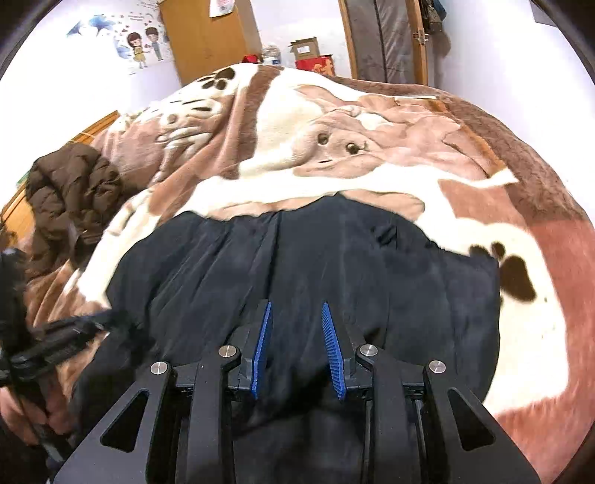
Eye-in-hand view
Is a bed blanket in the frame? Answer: yes
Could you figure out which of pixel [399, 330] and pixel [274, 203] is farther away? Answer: pixel [274, 203]
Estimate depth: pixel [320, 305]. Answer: 18.1cm
